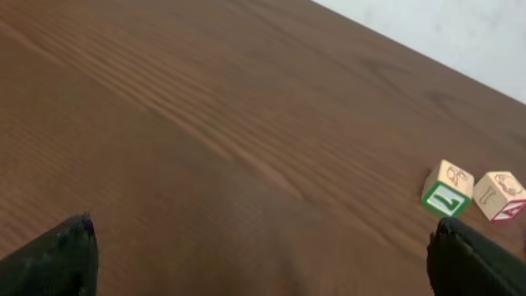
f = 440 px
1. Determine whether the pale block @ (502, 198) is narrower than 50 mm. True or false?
true
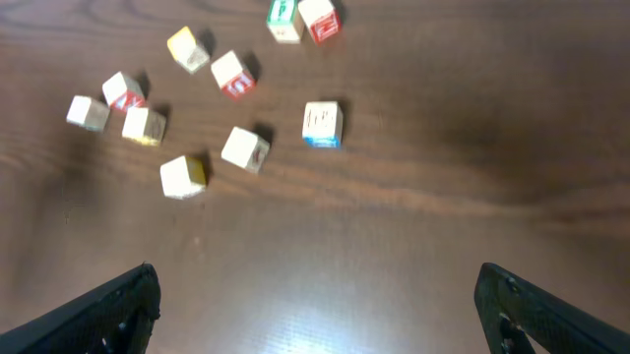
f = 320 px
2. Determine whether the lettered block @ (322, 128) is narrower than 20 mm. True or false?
false
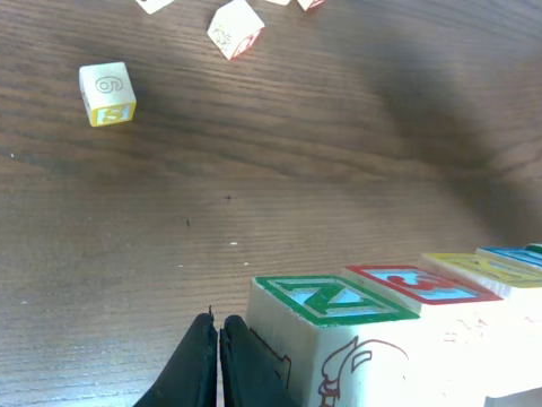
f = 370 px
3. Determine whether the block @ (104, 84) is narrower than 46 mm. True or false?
true
